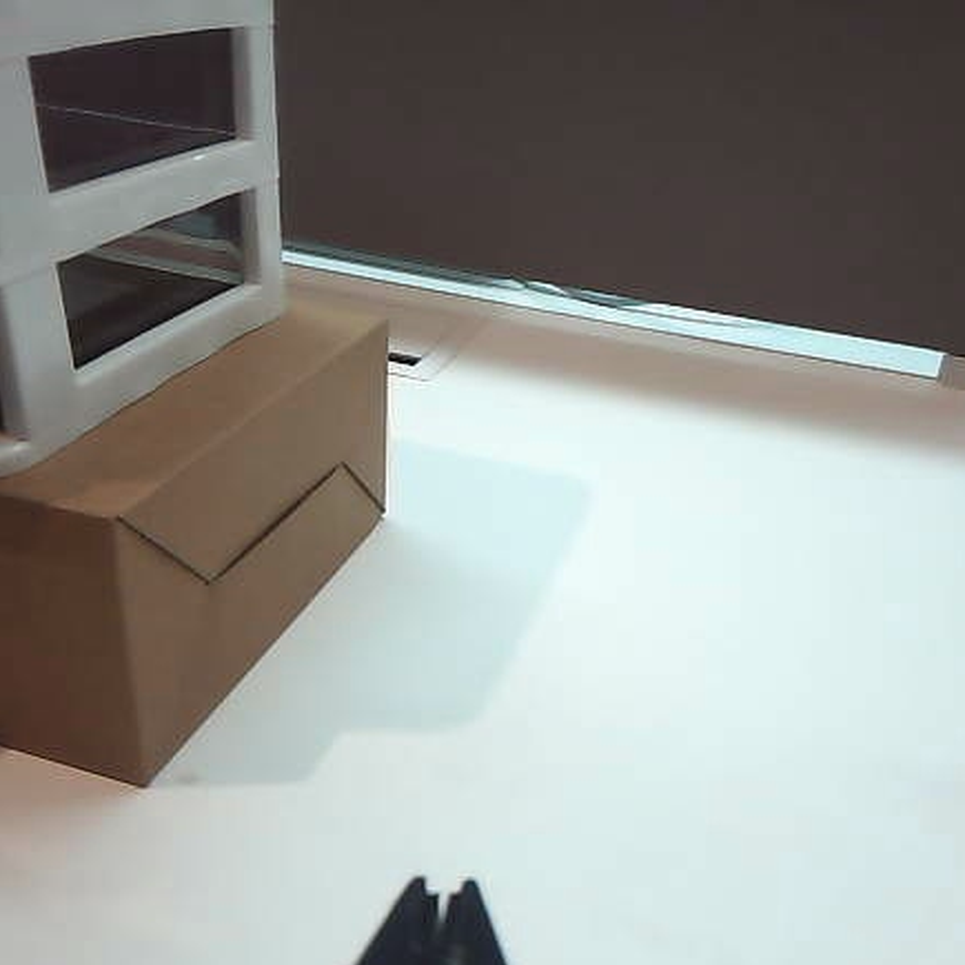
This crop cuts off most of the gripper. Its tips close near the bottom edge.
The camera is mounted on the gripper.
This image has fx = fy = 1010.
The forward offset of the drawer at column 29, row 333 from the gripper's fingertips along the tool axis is 178 millimetres.
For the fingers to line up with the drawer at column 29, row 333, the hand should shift 123 millimetres to the left.
